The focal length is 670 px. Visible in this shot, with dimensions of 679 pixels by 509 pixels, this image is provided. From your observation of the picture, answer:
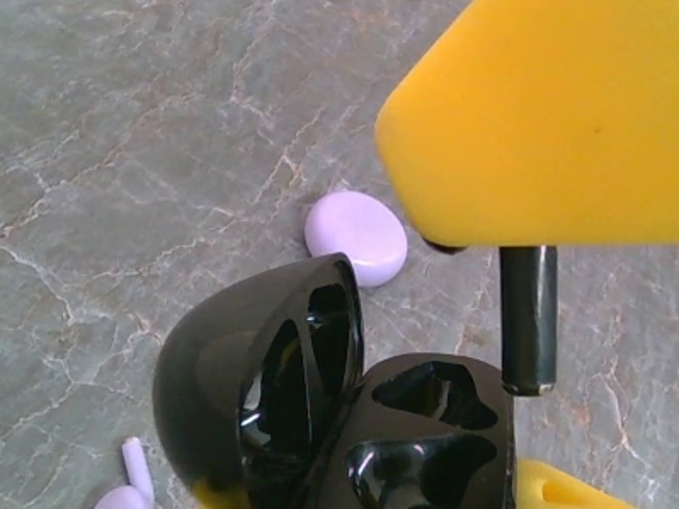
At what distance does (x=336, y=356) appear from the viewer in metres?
0.09

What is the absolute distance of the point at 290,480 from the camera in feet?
0.22

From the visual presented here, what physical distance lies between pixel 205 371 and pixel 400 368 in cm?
3.7

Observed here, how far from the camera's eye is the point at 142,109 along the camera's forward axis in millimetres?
324

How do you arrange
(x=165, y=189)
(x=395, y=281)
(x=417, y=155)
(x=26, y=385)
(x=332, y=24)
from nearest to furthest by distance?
(x=417, y=155)
(x=26, y=385)
(x=165, y=189)
(x=395, y=281)
(x=332, y=24)

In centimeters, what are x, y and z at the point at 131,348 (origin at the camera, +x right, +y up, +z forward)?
(-7.4, -3.4, 24.8)

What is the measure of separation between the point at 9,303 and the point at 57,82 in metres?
0.12

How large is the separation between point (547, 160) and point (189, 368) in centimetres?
3.7

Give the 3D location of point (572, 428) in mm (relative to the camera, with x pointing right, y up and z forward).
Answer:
(112, -83, 312)

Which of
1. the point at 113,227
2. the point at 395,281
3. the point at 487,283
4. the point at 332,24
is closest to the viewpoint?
the point at 113,227

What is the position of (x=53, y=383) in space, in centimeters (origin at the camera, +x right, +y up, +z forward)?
(-9.4, -4.3, 22.8)

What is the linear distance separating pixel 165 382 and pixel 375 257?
239mm

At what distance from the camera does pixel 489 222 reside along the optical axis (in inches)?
2.50

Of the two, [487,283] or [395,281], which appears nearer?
[395,281]

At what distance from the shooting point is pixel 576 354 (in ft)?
1.13

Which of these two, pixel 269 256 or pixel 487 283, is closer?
pixel 269 256

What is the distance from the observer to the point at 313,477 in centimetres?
6.9

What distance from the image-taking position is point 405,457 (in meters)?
0.07

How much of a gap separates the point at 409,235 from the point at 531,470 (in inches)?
10.63

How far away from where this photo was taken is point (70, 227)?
0.881 feet

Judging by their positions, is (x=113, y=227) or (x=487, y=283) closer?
(x=113, y=227)

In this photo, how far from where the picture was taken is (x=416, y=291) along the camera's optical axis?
1.063 ft

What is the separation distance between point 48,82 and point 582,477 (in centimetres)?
29.9
